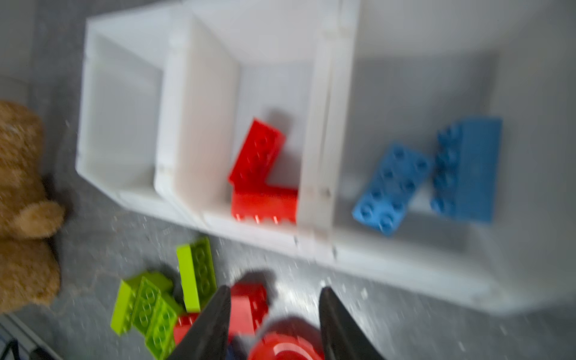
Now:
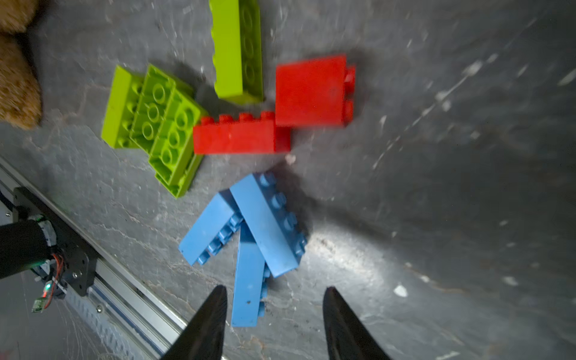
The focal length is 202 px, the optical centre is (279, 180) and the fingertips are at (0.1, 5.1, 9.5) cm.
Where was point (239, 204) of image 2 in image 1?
out of view
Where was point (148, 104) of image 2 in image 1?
[143, 301]
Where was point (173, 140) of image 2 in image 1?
[161, 328]
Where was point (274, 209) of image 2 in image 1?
out of view
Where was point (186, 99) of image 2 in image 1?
[167, 304]
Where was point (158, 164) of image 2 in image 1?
[152, 345]
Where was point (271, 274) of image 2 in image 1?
out of view
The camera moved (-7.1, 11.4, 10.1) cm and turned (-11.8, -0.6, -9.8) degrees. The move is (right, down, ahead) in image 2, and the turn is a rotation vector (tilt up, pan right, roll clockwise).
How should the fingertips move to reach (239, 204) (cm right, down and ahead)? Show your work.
Same point in image 1: out of view, so can't triangulate
Depth ~ 13.4 cm
Right of the camera = (x - centre x) * depth / focal length = (239 - 279) * 13.4 / 202 = -2.7 cm
Down from the camera = (y - centre y) * depth / focal length = (204 - 180) * 13.4 / 202 = 1.6 cm
From the fingertips = (right, down, depth) - fingertips = (-2.7, 1.6, 13.4) - (0.1, 5.1, 9.5) = (-2.8, -3.5, 3.9) cm
Between the fingers? no
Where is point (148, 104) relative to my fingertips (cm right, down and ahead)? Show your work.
Same point in image 1: (143, 301)
Lens distortion: small, but non-square pixels can throw off triangulation
Depth ~ 17.6 cm
Right of the camera ~ -11.4 cm
Down from the camera ~ -6.2 cm
From the fingertips = (right, down, depth) - fingertips = (-11.4, -6.2, 17.6) - (0.1, 5.1, 9.5) = (-11.5, -11.3, 8.1) cm
Between the fingers? no
